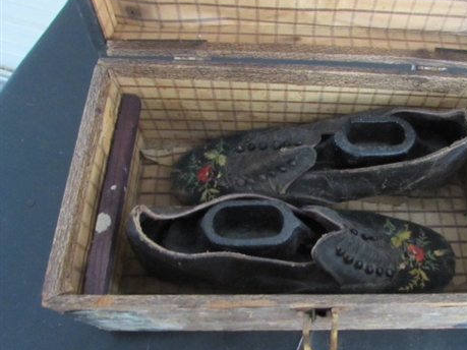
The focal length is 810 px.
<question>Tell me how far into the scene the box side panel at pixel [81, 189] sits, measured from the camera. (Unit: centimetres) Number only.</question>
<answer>58.0</answer>
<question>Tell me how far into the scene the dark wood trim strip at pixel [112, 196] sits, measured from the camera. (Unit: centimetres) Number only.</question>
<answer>60.7</answer>
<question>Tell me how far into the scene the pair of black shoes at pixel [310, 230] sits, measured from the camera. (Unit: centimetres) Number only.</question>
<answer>62.7</answer>
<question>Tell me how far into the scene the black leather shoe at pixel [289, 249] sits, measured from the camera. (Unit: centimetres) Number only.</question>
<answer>61.1</answer>
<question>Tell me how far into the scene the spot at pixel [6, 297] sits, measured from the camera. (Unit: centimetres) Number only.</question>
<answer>64.2</answer>
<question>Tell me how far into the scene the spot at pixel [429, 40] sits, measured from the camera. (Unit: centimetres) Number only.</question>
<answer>66.0</answer>
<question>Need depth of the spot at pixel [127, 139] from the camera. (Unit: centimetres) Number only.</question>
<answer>63.4</answer>
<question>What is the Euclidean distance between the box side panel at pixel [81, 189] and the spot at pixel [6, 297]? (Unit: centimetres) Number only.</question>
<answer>13.1</answer>
